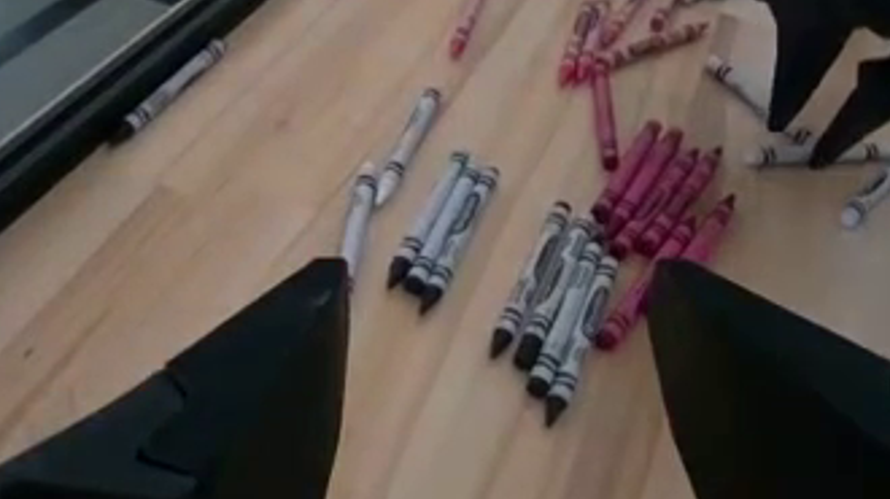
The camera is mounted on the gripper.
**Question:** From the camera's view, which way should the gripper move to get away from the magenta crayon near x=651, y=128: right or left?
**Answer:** left

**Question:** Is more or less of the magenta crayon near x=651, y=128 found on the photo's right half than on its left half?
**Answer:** more

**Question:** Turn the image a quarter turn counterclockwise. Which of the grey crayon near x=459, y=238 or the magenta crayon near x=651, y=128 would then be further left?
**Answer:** the magenta crayon

